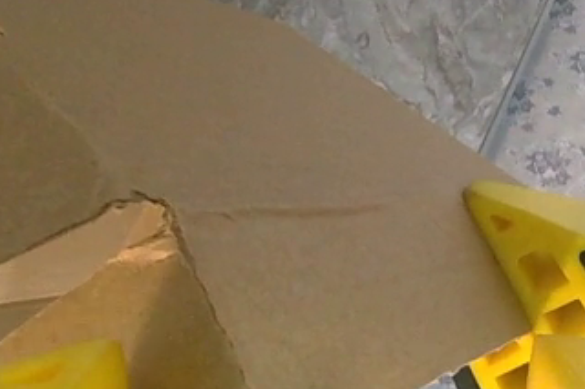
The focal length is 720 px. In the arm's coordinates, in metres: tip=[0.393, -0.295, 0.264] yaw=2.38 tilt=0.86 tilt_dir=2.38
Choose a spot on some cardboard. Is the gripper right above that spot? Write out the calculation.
Cardboard: pixel (302, 273)
Where the gripper would land: (282, 340)
Gap right in the picture ≈ 0.016 m
Gap up in the picture ≈ -0.004 m
Picture right, in the arm's axes = (cos(yaw), sin(yaw)) = (cos(2.38), sin(2.38)) = (-0.724, 0.690)
Picture up, in the arm's axes = (-sin(yaw), cos(yaw)) = (-0.690, -0.724)
Move = gap right * picture right + gap up * picture up = 0.016 * (-0.724, 0.690) + (-0.004) * (-0.690, -0.724) = (-0.009, 0.014) m
Goal = tip + move = (0.393, -0.295) + (-0.009, 0.014) = (0.384, -0.281) m
Distance to move = sqrt((-0.009)^2 + 0.014^2) = 0.017 m
Lined up (within 0.02 m)? 0.017 < 0.02, so yes
